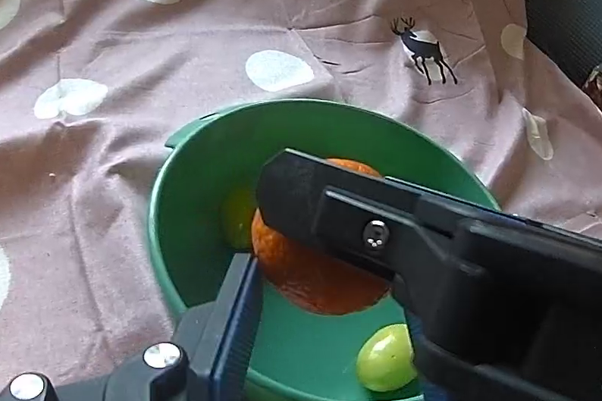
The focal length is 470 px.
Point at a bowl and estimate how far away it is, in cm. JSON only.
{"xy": [184, 180], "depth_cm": 25.0}
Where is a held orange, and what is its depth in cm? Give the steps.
Position in the image: (317, 278)
Endpoints: (252, 243), (366, 307)
Apparent size = sqrt((366 - 252)^2 + (307 - 243)^2) = 131 px
True size: about 3.2 cm
Distance from the camera = focal length * true size / apparent size = 470 * 3.2 / 131 = 11.5 cm
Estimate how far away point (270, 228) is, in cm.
10.5
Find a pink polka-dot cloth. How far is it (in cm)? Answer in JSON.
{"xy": [32, 20], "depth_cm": 37.7}
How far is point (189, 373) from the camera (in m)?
0.07
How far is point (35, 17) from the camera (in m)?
0.38
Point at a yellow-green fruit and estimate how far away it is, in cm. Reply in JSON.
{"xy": [386, 358], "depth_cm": 23.5}
